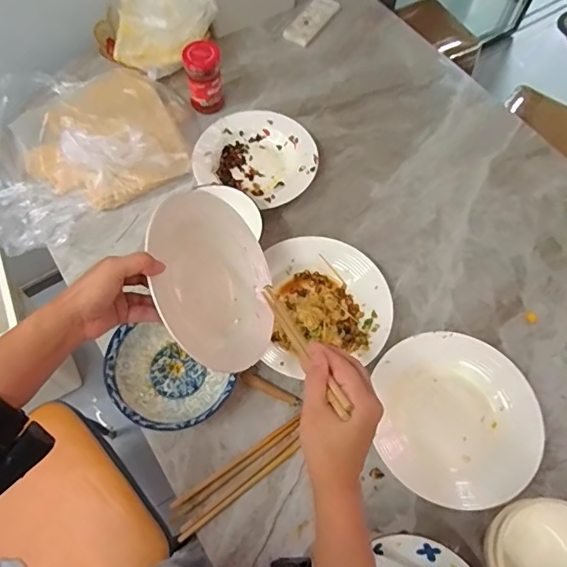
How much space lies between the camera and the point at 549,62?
1.953 metres

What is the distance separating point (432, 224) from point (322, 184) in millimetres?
197

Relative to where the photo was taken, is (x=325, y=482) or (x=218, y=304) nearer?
(x=325, y=482)

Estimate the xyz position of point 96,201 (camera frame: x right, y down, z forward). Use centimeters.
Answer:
(-31.3, -13.6, 77.6)

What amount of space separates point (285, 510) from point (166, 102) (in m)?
0.717

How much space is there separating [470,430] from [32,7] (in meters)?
1.193

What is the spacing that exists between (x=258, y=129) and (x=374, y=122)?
0.723 feet

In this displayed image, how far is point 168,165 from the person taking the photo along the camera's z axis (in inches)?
31.31

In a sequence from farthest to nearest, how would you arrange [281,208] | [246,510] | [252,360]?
1. [281,208]
2. [246,510]
3. [252,360]

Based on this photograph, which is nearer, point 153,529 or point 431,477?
point 431,477

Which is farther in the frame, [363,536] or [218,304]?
[218,304]

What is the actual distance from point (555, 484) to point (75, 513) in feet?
2.660

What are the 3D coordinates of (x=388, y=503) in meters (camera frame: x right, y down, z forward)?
(0.135, 0.284, 0.630)

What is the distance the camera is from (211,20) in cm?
90.7

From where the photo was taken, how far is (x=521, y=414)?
0.651 metres

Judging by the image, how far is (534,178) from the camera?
846 mm

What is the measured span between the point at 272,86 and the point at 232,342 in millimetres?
596

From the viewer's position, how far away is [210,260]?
562 mm

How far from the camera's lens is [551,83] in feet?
6.258

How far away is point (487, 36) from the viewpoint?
6.421 feet

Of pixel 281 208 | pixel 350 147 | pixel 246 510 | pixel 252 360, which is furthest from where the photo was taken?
pixel 350 147

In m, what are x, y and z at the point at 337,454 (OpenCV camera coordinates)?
(0.045, 0.144, 0.407)

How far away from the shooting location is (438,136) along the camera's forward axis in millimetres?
883
